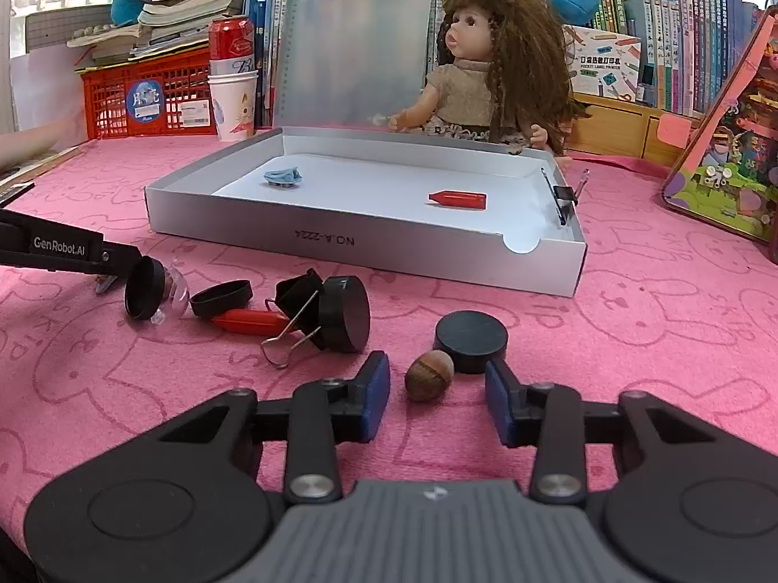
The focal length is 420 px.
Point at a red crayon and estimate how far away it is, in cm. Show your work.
Position in the image: (462, 199)
Edge pixels: (429, 197), (485, 202)
Span in pixels = √((485 - 429)² + (202 - 197)²) = 56 px
Real span ≈ 4.6 cm
Depth = focal length × real span / span in pixels = 420 × 4.6 / 56 = 34.5 cm
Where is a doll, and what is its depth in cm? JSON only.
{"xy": [503, 82], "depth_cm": 44.6}
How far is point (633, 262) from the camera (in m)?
0.290
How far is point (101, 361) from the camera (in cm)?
15.3
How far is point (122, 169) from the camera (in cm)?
42.0
